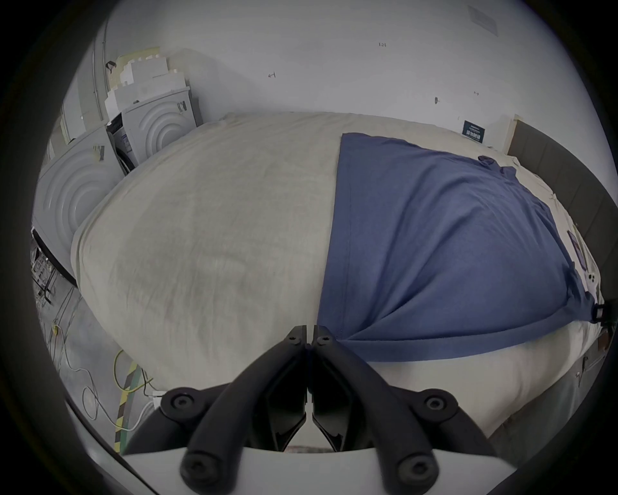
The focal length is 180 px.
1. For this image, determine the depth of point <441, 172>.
28.3 centimetres
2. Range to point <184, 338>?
12.3 centimetres
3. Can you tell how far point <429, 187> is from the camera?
24.5 centimetres
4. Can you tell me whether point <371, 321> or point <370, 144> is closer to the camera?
Point <371, 321>
